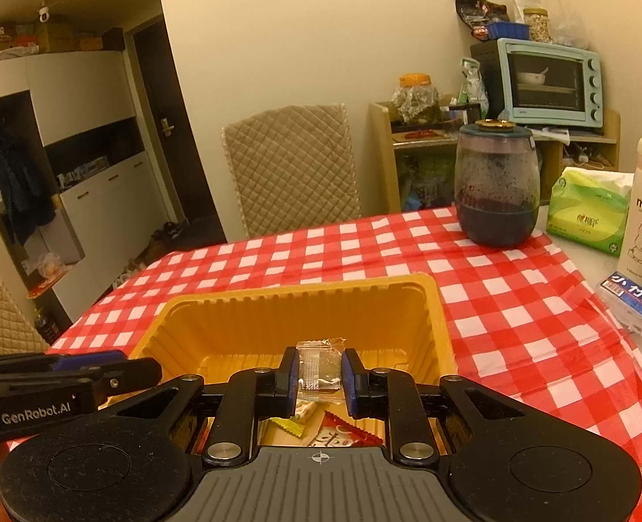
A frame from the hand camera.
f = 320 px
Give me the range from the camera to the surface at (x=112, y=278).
83.7 in.
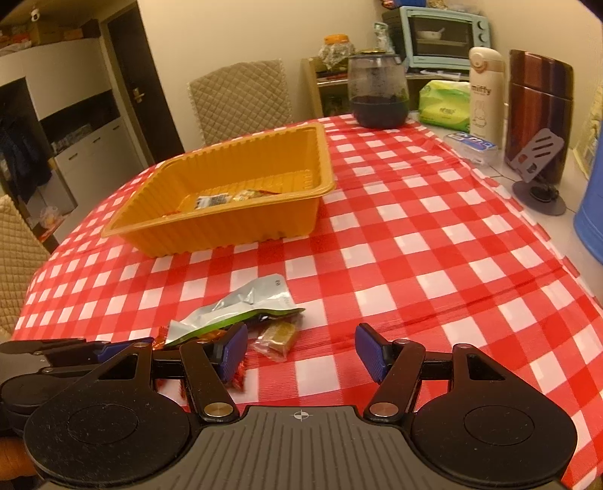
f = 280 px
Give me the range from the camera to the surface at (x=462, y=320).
7.2 in.
